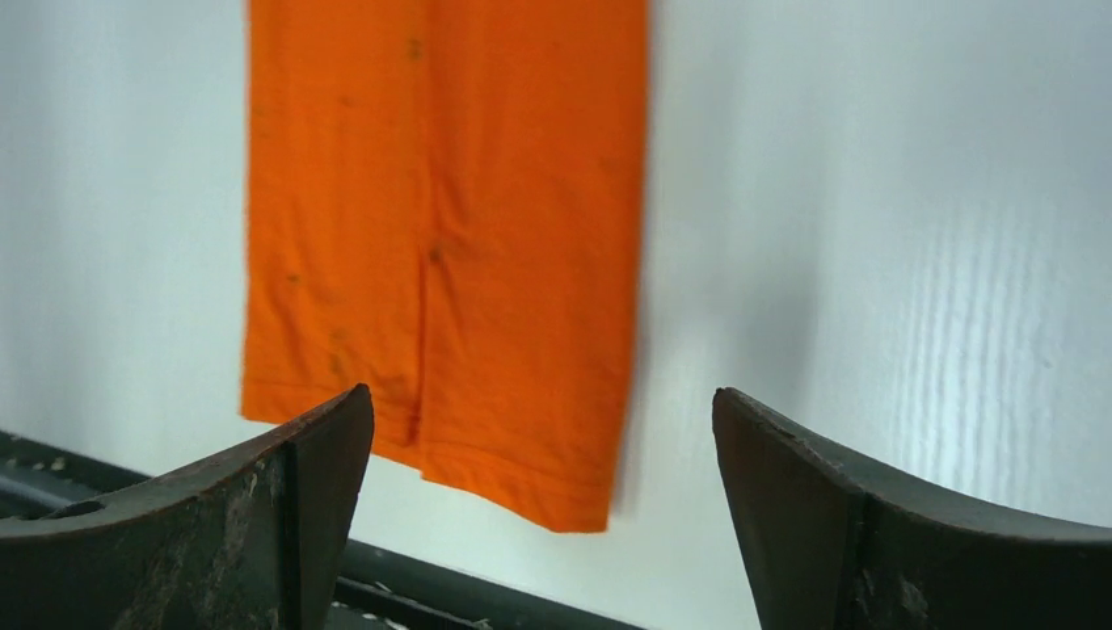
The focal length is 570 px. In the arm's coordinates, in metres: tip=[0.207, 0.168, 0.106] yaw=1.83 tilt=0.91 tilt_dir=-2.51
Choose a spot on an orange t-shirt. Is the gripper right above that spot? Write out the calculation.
Orange t-shirt: at (446, 158)
Where the gripper would land: (636, 361)
Offset right in the image ≈ -0.086 m
Offset up in the image ≈ 0.087 m
Image right, in the arm's axes = (cos(yaw), sin(yaw)) = (cos(1.83), sin(1.83)) = (-0.256, 0.967)
Image up, in the arm's axes = (-sin(yaw), cos(yaw)) = (-0.967, -0.256)
Move = offset right · image right + offset up · image up = -0.086 · (-0.256, 0.967) + 0.087 · (-0.967, -0.256) = (-0.062, -0.105) m
Goal = tip + move = (0.207, 0.168) + (-0.062, -0.105) = (0.145, 0.063) m
Length of the move = √((-0.062)² + (-0.105)²) = 0.122 m
Lined up (within 0.02 m)? 0.122 ≥ 0.02, so no
